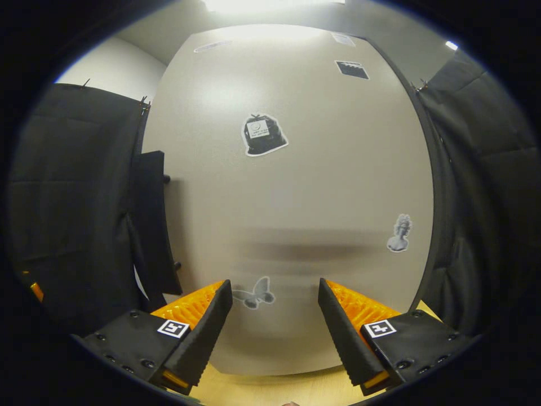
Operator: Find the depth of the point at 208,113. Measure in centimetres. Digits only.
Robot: 14.9
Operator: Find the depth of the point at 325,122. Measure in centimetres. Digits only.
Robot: 14.5
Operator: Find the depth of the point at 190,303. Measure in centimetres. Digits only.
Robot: 9.6
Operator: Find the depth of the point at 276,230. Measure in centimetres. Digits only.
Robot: 15.0
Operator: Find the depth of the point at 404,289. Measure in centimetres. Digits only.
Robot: 14.6
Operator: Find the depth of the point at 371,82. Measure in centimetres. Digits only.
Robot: 14.0
